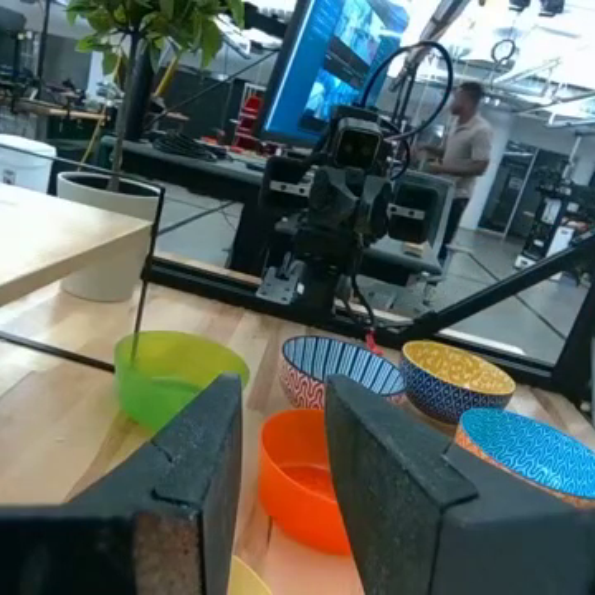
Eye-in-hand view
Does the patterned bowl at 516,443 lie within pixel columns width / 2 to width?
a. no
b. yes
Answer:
b
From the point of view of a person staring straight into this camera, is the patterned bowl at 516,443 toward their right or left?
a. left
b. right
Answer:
a
